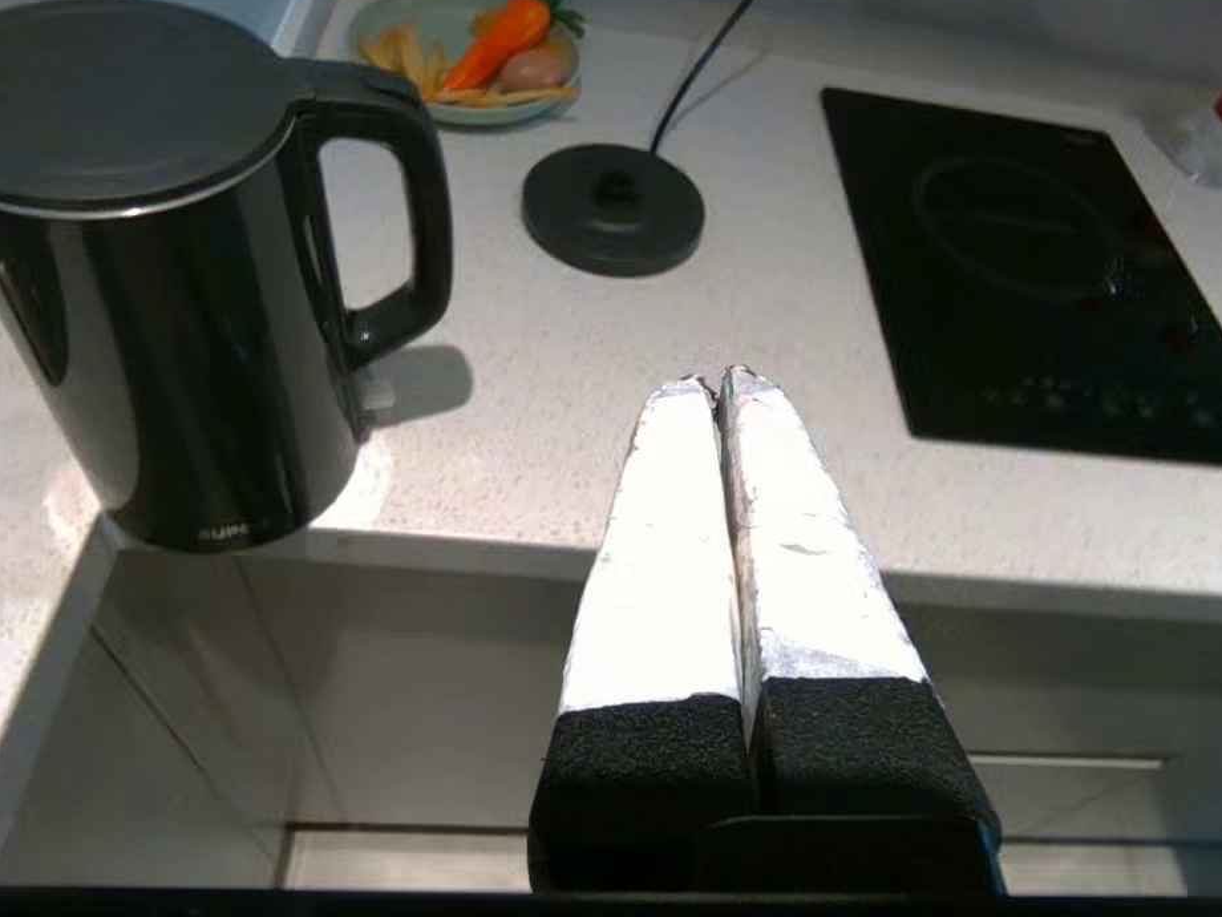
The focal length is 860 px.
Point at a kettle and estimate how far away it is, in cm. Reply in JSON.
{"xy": [100, 128], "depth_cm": 29.0}
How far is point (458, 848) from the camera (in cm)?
117.2
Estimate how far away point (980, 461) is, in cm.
58.8
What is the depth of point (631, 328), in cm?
60.4
